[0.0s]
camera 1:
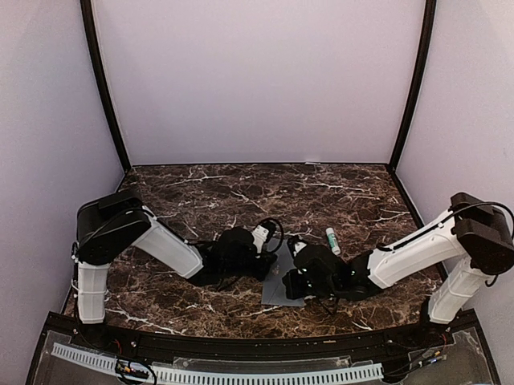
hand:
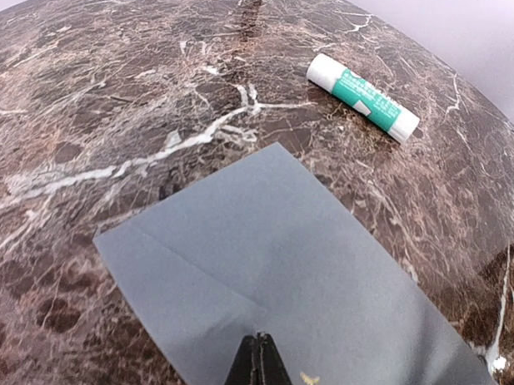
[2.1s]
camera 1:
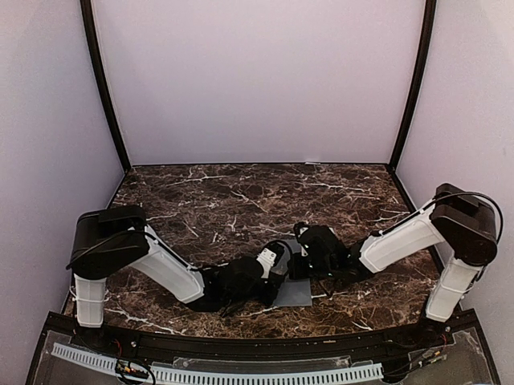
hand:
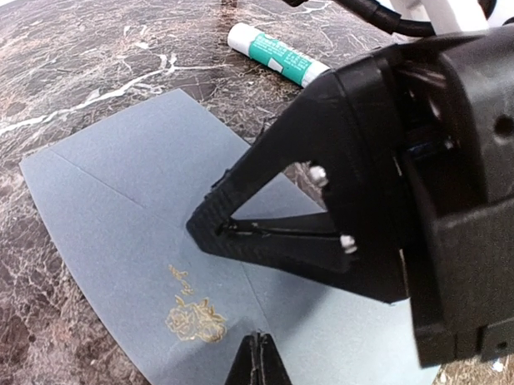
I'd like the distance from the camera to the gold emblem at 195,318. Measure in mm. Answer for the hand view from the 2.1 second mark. 98
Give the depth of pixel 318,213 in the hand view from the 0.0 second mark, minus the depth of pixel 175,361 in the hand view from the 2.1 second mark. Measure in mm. 51
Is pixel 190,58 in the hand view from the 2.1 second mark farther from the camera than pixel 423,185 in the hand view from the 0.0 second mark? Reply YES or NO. YES
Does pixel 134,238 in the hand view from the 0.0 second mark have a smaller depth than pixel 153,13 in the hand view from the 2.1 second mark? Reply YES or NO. YES
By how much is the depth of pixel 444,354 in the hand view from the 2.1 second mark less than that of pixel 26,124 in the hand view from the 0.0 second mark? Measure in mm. 84
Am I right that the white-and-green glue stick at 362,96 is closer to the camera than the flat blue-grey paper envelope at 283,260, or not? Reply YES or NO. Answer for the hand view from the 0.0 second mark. NO
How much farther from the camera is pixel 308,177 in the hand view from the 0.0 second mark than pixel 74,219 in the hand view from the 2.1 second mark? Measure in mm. 42
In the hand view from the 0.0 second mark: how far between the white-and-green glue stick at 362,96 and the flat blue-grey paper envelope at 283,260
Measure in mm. 132
